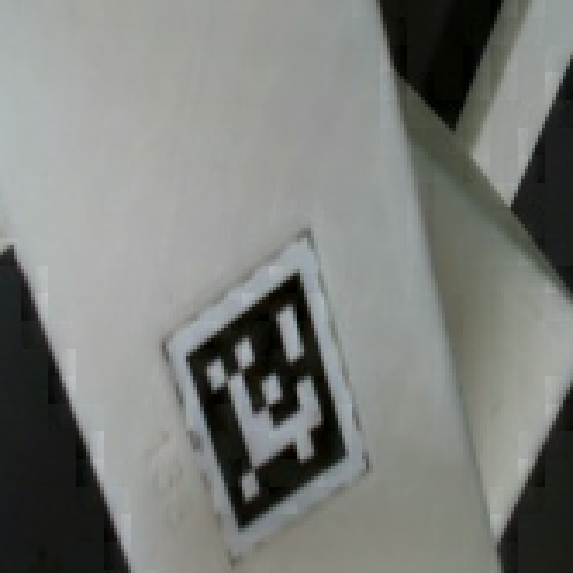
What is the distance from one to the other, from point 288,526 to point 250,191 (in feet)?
0.11

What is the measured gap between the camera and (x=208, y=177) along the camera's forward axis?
0.269ft

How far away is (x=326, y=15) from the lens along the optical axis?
3.08 inches

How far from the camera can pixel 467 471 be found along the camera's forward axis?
8.9cm

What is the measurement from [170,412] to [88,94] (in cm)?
3.0

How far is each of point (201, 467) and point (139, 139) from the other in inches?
1.22

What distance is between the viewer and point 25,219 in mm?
84

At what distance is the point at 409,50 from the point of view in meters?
0.24

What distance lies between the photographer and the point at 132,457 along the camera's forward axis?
8.9cm

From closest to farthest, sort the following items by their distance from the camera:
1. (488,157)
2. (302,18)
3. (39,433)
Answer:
1. (302,18)
2. (488,157)
3. (39,433)

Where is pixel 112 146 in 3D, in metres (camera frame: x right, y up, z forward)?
(-0.026, 0.012, 0.082)

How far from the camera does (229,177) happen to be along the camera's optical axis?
0.269 feet

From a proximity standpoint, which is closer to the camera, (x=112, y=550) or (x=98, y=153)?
(x=98, y=153)

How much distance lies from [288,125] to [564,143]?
8.06 inches

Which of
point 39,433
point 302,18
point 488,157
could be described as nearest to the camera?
point 302,18

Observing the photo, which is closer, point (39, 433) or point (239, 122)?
point (239, 122)

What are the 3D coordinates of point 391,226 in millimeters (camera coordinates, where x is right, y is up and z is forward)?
(16, 5, 82)

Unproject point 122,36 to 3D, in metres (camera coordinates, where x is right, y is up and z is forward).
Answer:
(-0.023, 0.020, 0.079)

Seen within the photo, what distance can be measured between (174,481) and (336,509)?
1.06 inches

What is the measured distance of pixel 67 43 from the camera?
80 mm

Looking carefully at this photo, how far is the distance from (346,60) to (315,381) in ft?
0.09

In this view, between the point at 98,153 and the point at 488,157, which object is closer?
the point at 98,153

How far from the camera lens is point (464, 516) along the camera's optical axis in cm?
9.0
